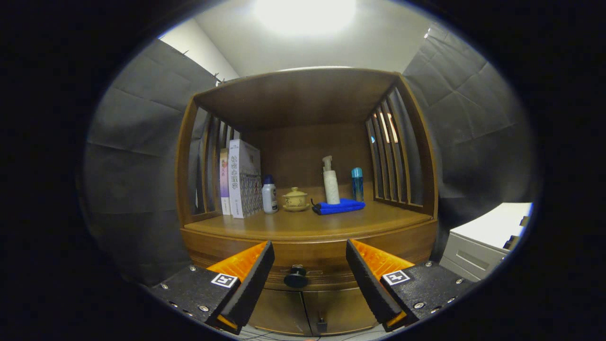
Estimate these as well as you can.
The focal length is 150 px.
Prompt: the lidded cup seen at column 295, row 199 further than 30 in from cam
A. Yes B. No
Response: B. No

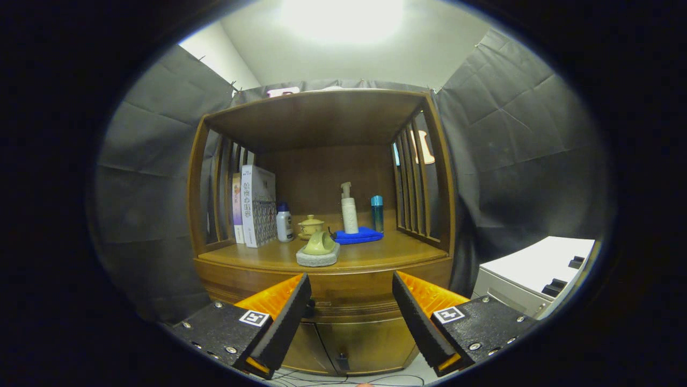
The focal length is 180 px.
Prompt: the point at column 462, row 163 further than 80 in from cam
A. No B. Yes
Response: A. No

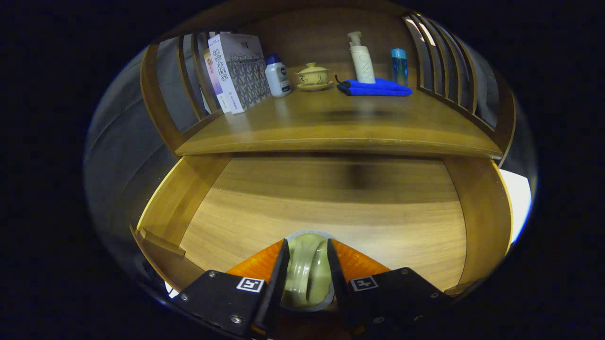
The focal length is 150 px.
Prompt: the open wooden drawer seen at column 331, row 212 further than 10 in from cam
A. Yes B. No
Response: B. No

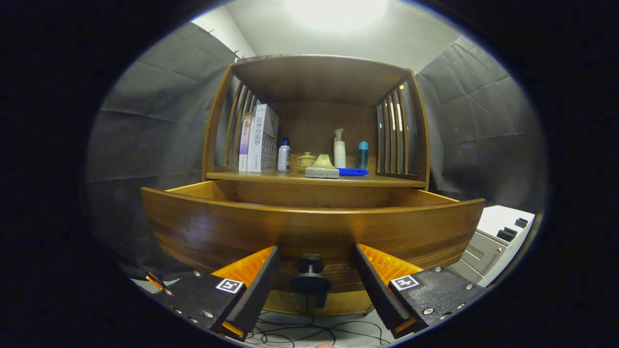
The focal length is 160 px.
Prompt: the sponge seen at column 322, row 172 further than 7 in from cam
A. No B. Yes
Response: B. Yes

